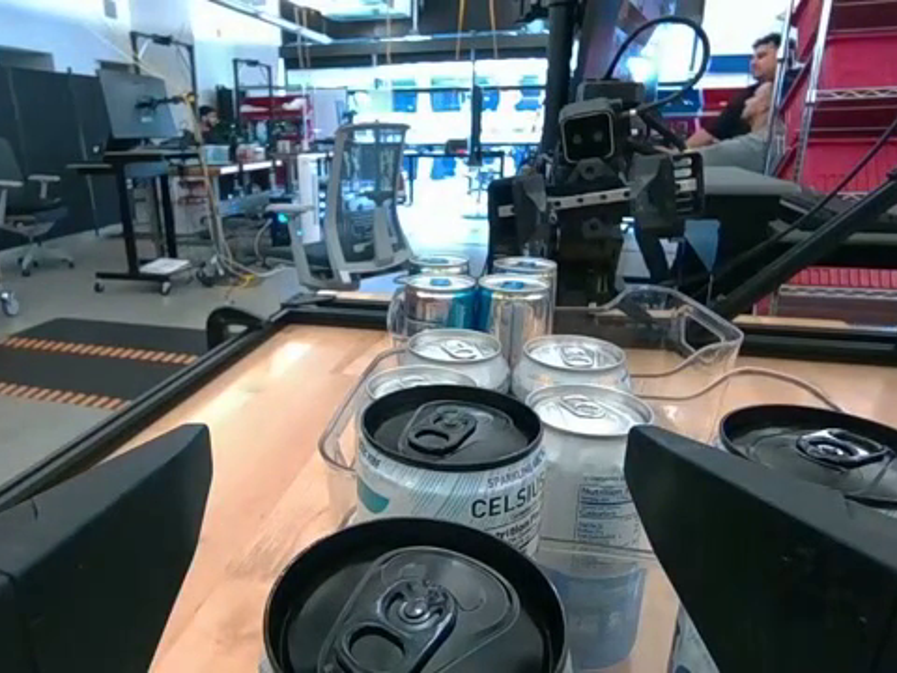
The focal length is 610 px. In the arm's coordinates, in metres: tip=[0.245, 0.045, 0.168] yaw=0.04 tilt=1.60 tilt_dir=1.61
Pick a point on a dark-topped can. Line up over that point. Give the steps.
Dark-topped can: pixel (458, 470)
Where the gripper would land: (434, 573)
Gap right in the image ≈ 0.011 m
Gap up in the image ≈ 0.047 m
Image right, in the arm's axes = (cos(yaw), sin(yaw)) = (cos(0.04), sin(0.04)) = (0.999, 0.040)
Image up, in the arm's axes = (-sin(yaw), cos(yaw)) = (-0.040, 0.999)
Move = gap right * image right + gap up * image up = 0.011 * (0.999, 0.040) + 0.047 * (-0.040, 0.999) = (0.009, 0.047) m
Goal = tip + move = (0.245, 0.045) + (0.009, 0.047) = (0.254, 0.092) m
Length of the move = sqrt(0.009^2 + 0.047^2) = 0.048 m
Lined up before moving (within 0.02 m)? 0.048 >= 0.02, so no
